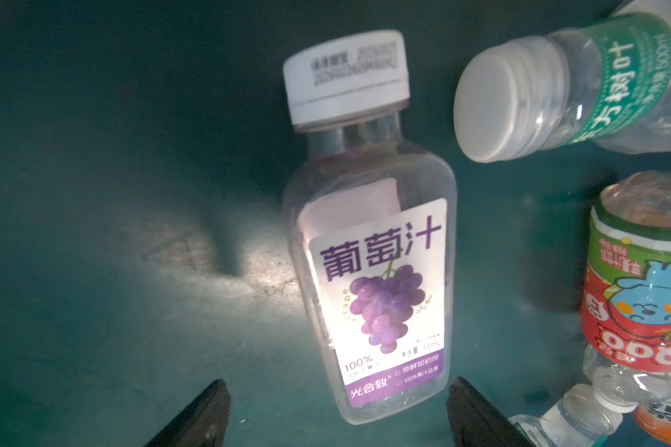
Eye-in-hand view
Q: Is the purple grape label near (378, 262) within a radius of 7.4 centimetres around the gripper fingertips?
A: yes
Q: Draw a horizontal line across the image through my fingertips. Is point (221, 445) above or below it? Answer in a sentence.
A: In the image, point (221, 445) is below the fingertips.
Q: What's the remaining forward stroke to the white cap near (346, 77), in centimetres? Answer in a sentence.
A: Only counting the approach direction, the white cap near (346, 77) is forward of the fingertip plane by 1.8 centimetres.
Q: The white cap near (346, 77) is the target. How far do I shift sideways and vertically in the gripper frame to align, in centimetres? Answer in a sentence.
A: The alignment correction needed for the white cap near (346, 77) in the end effector's frame is 0.2 centimetres to the right and 9.3 centimetres up.
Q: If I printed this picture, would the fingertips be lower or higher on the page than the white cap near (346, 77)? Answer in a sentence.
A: In the picture, the fingertips appear lower than the white cap near (346, 77).
